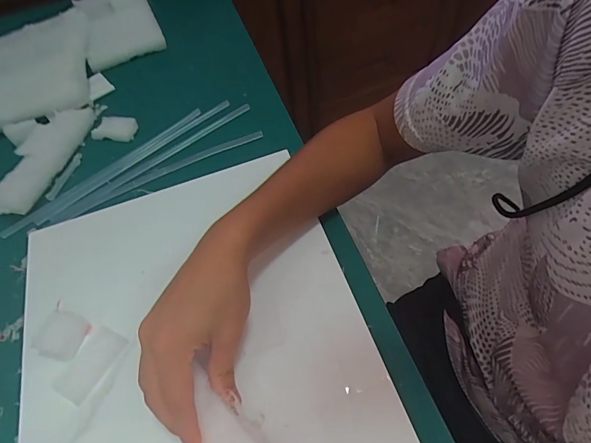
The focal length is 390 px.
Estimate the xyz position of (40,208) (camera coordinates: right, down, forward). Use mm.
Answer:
(-292, -15, 443)

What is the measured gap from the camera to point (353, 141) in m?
0.382

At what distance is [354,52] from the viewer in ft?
3.770

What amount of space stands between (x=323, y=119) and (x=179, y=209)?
3.367 feet

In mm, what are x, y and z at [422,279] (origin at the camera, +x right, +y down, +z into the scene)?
(381, 174, 1161)

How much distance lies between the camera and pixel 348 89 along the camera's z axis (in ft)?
4.162

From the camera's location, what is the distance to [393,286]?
3.811 feet

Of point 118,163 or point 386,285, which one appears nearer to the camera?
point 118,163

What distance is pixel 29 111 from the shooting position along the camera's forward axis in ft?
1.692

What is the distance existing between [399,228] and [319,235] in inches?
38.12

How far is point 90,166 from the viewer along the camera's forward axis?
1.579ft

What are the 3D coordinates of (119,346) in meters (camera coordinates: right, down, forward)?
(-0.158, 0.112, 0.347)

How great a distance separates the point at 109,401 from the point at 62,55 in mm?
475

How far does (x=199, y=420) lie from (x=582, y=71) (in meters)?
0.321

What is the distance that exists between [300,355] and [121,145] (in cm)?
35.3

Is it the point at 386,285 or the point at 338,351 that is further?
the point at 386,285

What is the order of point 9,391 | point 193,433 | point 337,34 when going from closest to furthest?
point 193,433 < point 9,391 < point 337,34

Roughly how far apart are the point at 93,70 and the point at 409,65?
0.981 meters

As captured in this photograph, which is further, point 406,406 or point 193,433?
point 406,406

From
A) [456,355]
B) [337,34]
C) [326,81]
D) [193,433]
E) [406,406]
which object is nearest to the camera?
[193,433]

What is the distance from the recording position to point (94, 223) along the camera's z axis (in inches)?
16.48

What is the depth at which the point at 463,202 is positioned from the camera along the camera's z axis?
1.276 m

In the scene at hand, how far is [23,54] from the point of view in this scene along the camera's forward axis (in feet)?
1.821
